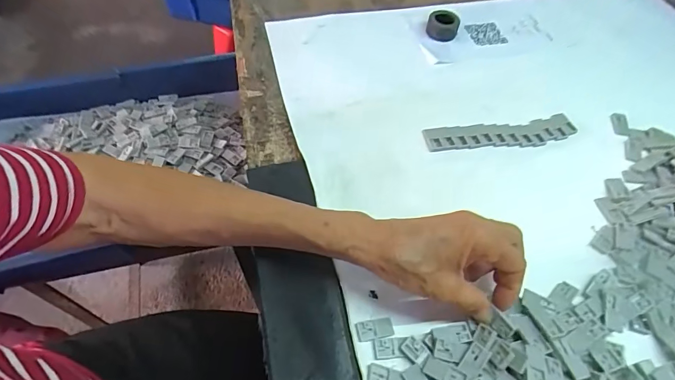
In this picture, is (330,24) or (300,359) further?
(330,24)

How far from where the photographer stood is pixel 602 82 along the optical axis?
504 millimetres

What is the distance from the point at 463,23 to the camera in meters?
0.495

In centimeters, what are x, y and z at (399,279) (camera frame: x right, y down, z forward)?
(4.0, 5.8, 26.1)

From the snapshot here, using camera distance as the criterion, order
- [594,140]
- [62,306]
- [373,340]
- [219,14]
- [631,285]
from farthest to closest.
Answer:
[219,14] → [62,306] → [594,140] → [631,285] → [373,340]

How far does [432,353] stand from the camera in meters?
0.278

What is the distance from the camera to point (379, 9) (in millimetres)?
532

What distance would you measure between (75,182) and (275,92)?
0.235m

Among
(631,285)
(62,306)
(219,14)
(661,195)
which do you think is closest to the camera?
(631,285)

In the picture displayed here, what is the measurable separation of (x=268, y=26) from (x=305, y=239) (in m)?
0.375

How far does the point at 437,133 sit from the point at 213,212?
239mm

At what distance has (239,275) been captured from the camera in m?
1.031

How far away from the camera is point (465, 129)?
40.6 cm

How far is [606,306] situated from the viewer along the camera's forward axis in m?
0.300

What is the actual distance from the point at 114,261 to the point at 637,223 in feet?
1.894

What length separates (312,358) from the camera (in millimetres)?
274

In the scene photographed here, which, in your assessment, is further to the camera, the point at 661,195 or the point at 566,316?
the point at 661,195

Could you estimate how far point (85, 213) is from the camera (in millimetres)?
266

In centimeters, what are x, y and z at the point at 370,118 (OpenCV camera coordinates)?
(3.4, -7.3, 41.2)

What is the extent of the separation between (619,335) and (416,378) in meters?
0.156

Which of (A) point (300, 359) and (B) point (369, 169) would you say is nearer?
(A) point (300, 359)

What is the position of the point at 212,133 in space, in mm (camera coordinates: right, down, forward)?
(-185, -84, 597)

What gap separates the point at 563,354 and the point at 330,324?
0.526 feet
